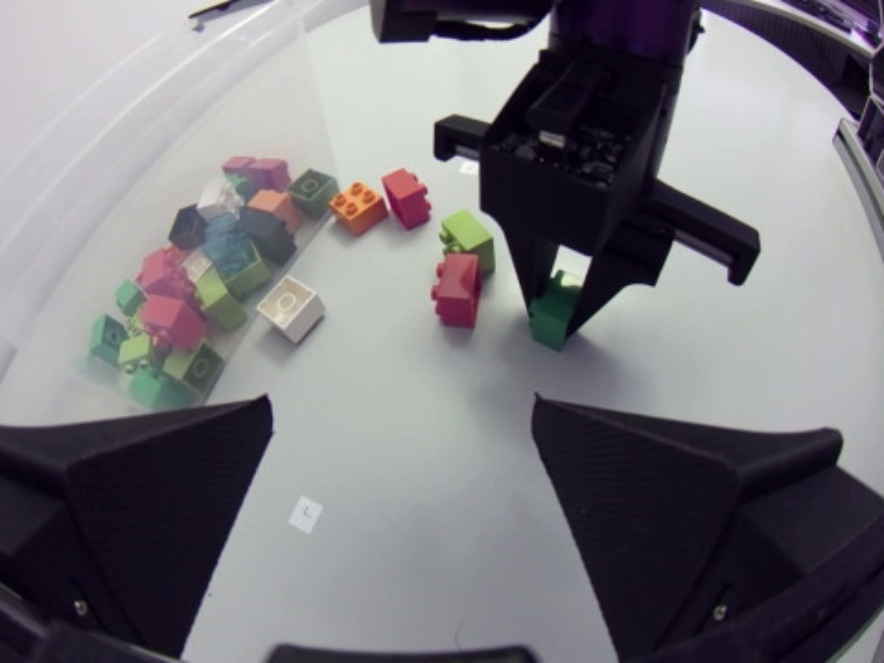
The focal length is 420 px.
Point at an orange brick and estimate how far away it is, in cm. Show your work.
Pixel: (358, 205)
Endpoints: (340, 222), (376, 194)
Span in pixels = sqrt((376 - 340)**2 + (222 - 194)**2) = 46 px
Real span ~ 3.4 cm
Depth = focal length * real span / span in pixels = 420 * 3.4 / 46 = 31.0 cm
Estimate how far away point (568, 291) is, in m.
0.217
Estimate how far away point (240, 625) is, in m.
0.169
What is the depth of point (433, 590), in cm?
16.9
